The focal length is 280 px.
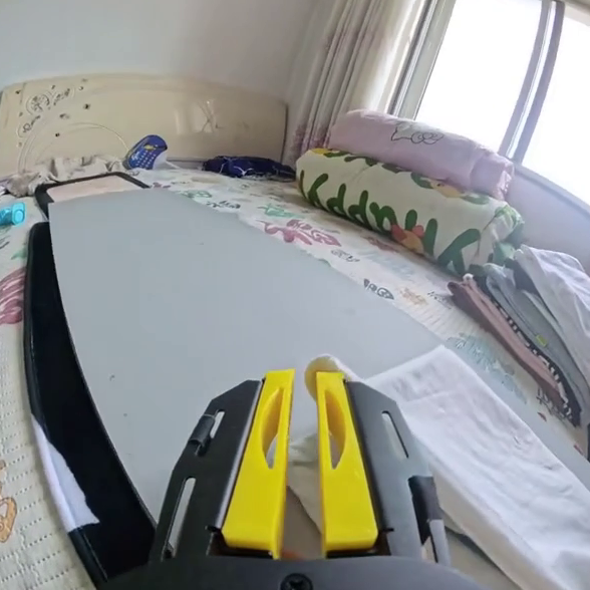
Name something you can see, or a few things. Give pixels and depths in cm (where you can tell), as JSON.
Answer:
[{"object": "short sleeve", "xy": [501, 468]}, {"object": "grey board", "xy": [200, 297], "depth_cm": 61.3}]

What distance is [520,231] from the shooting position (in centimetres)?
135.8

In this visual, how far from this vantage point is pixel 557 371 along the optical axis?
67.8cm

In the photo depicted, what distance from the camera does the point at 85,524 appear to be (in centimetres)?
18.3

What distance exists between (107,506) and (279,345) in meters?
0.382

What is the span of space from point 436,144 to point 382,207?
0.572 meters

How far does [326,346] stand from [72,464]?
468mm

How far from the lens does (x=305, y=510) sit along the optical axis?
242 mm

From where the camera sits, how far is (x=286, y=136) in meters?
3.491

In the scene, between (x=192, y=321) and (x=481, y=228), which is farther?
(x=481, y=228)

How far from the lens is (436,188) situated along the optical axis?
5.026 ft

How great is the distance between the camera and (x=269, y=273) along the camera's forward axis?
799mm

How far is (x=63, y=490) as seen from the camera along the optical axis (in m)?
0.205

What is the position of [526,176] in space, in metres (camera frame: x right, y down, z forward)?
(1.874, -1.132, 1.837)

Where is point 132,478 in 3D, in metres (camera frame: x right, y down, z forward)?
(-0.192, 0.197, 0.246)

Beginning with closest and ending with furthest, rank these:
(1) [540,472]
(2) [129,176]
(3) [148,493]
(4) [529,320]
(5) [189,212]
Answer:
(3) [148,493] → (1) [540,472] → (4) [529,320] → (5) [189,212] → (2) [129,176]

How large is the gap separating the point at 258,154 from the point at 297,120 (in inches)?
24.38

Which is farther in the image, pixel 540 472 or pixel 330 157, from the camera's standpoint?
pixel 330 157
